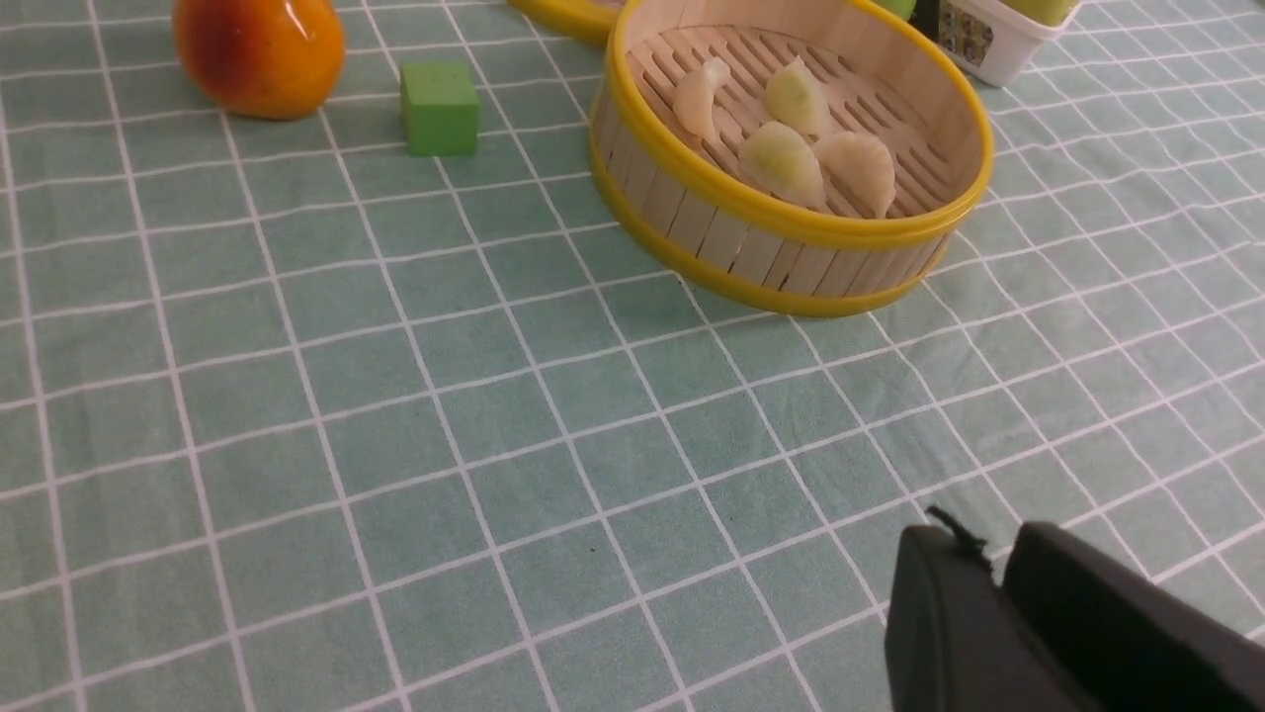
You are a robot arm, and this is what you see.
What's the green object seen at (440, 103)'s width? approximately 39 millimetres
